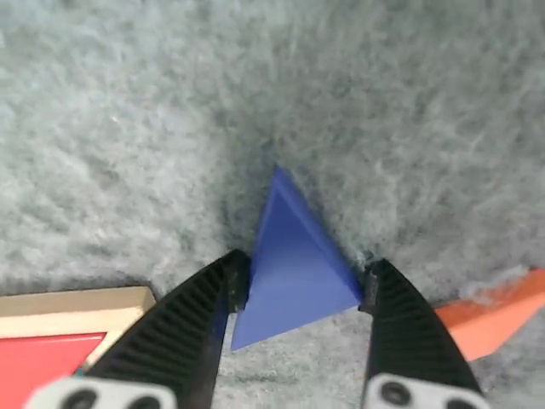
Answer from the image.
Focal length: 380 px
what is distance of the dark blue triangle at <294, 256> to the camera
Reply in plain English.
Relative to the camera, the dark blue triangle at <294, 256> sits at a depth of 0.108m.
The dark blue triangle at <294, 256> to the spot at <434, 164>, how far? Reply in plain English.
The spot at <434, 164> lies at a distance from the dark blue triangle at <294, 256> of about 0.044m.
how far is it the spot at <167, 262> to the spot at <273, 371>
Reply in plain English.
A string stretched from the spot at <167, 262> to the spot at <273, 371> would measure 0.067m.
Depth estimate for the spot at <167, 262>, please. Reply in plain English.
The camera is separated from the spot at <167, 262> by 0.116m.
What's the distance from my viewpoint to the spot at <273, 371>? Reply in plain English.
The camera is separated from the spot at <273, 371> by 0.151m.
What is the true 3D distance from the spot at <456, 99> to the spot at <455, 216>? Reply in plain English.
The segment joining the spot at <456, 99> and the spot at <455, 216> has a length of 0.035m.
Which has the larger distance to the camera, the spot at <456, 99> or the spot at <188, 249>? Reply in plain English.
Of the two, the spot at <456, 99> and the spot at <188, 249>, the farther is the spot at <188, 249>.
